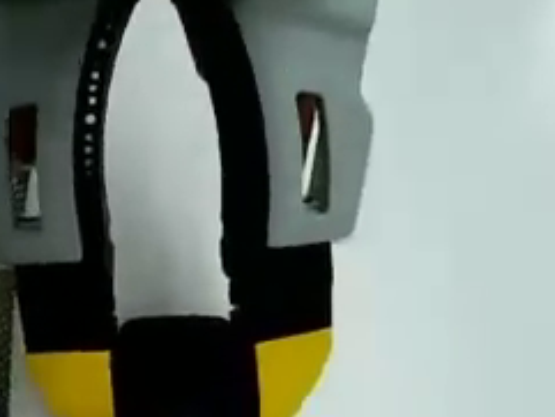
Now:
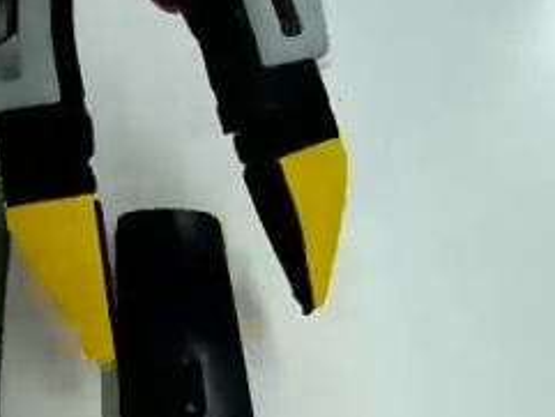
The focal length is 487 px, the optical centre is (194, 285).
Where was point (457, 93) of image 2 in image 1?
[496, 143]
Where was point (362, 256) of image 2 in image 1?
[394, 358]
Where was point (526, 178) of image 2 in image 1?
out of view
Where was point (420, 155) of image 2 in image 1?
[458, 227]
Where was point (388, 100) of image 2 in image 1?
[427, 154]
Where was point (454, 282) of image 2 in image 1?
[481, 383]
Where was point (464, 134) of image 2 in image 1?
[502, 198]
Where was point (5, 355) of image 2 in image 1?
out of view
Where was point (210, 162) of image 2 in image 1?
hidden
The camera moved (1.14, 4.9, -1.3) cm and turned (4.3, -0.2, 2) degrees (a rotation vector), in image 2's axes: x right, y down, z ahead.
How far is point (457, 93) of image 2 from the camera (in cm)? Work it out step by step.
Same point in image 1: (496, 143)
Lens distortion: too large to triangulate
Estimated depth ~ 25.7 cm
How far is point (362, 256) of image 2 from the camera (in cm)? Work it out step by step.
Same point in image 1: (394, 358)
Lens distortion: too large to triangulate
Estimated depth ~ 18.2 cm
